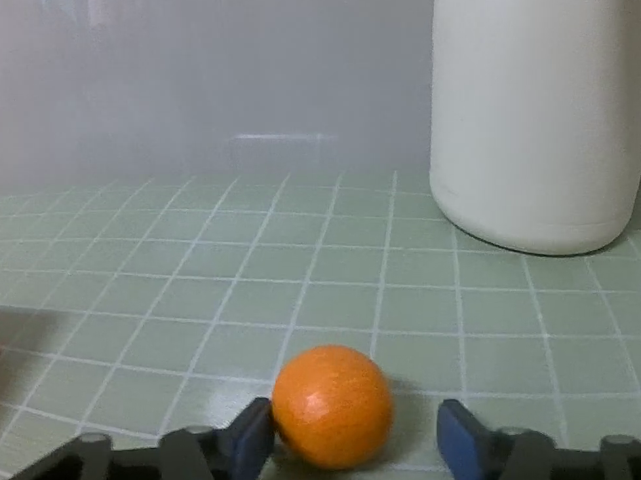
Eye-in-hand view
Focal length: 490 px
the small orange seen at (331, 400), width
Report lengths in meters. The small orange seen at (331, 400): about 0.036 meters.
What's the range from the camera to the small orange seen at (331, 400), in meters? That's 0.139 meters.
